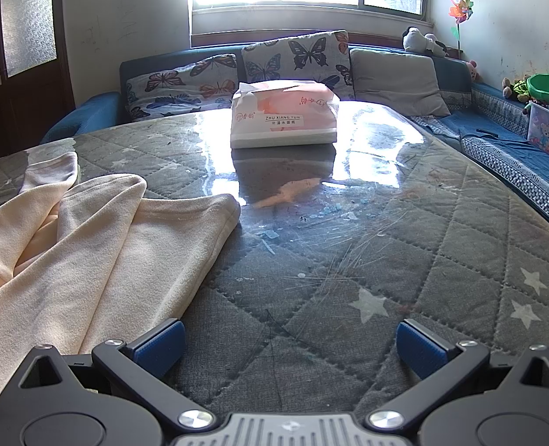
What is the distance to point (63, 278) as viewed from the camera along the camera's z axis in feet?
0.54

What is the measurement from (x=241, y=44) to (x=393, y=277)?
1907 millimetres

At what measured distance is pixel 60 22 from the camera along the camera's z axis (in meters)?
1.39

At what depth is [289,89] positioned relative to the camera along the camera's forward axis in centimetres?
34.4

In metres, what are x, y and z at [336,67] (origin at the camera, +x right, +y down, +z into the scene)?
(0.346, -0.898, 1.694)

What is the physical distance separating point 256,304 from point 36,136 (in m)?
2.49

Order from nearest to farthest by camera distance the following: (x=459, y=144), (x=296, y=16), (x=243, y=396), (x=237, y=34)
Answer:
1. (x=243, y=396)
2. (x=459, y=144)
3. (x=237, y=34)
4. (x=296, y=16)

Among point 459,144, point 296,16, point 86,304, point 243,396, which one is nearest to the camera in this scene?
point 243,396

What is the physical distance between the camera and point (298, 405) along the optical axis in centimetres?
12.3

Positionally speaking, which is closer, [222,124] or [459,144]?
[222,124]

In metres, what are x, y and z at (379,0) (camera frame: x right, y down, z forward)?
(0.904, -2.027, 2.309)

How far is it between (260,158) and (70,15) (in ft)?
6.61

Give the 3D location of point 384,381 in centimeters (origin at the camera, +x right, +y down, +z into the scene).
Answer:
(5.0, 7.2, 12.9)

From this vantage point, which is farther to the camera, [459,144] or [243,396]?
[459,144]

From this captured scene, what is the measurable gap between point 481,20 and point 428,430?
9.245 feet

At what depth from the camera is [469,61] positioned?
6.637 ft

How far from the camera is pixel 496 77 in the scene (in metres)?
1.81

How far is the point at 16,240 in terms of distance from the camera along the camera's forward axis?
0.18 metres

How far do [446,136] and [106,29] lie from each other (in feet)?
6.58

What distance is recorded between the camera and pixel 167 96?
61.12 inches

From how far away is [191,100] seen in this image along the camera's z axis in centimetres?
155.7

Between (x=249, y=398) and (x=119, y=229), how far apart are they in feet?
0.47

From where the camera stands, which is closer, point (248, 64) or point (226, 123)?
point (226, 123)
